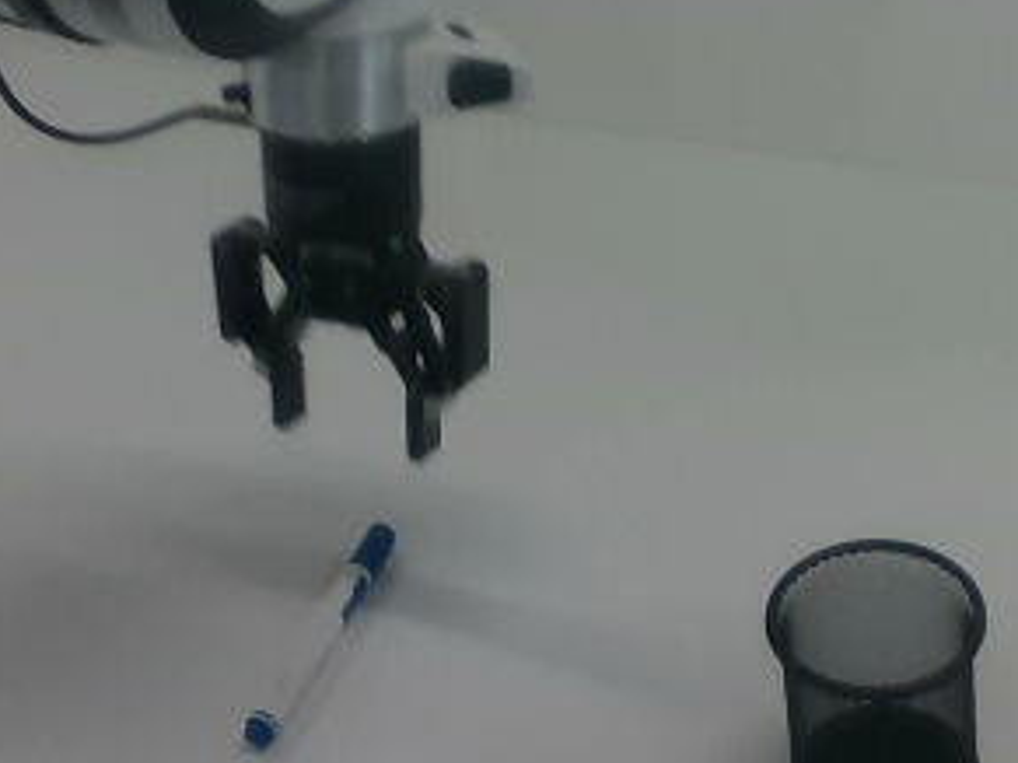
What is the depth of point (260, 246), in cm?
102.4
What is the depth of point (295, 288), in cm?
100.3
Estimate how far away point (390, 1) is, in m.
0.926
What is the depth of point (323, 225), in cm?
96.1
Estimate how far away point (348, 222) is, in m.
0.960
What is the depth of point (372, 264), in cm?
98.7
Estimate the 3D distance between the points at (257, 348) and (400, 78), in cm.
17.6
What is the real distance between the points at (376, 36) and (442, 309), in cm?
13.4
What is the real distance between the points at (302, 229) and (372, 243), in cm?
3.2
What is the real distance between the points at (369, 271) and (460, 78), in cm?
10.4
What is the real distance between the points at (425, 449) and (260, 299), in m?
0.115
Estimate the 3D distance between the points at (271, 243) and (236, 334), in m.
0.057
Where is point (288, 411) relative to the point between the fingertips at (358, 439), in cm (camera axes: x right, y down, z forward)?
-3.5, -1.3, 0.6
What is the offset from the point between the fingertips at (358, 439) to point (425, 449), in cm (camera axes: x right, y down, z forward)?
3.4, 0.2, -2.8
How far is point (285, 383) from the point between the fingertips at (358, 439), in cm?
4.5
